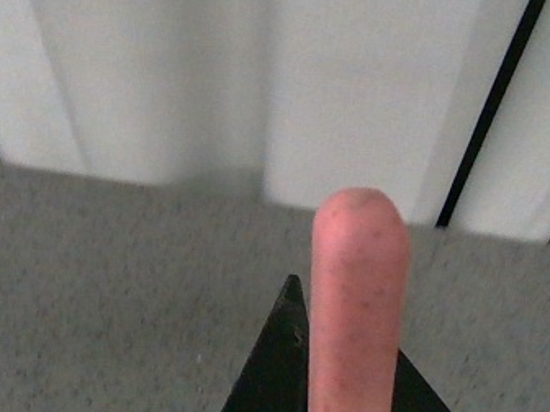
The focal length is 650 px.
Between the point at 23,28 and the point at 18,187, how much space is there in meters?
0.123

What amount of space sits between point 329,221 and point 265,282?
325 mm

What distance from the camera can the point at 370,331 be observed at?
6.5 centimetres

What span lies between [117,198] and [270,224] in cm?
10.0

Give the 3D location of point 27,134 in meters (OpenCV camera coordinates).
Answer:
(-0.162, -0.047, 0.417)

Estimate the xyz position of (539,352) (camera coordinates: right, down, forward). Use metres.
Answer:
(0.145, 0.080, 0.372)

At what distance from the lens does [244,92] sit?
393mm

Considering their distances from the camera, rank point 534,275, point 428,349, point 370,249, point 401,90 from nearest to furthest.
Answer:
1. point 370,249
2. point 401,90
3. point 428,349
4. point 534,275

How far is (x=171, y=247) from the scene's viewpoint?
39.6 cm

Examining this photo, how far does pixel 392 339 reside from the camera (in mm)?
67

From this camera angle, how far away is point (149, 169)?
42.3 centimetres

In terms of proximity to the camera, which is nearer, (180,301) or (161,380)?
(161,380)

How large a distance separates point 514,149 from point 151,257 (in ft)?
0.714

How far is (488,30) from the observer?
301mm

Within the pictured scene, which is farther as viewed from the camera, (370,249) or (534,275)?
(534,275)

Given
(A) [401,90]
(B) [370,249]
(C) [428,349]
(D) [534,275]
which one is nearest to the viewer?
(B) [370,249]

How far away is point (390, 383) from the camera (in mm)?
68

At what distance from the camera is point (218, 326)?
366 mm

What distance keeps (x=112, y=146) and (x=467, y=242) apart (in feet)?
0.754

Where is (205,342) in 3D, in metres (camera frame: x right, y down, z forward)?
(-0.038, 0.074, 0.360)

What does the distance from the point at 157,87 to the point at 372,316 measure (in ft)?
1.075

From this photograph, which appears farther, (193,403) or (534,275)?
(534,275)

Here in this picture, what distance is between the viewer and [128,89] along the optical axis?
36.8cm
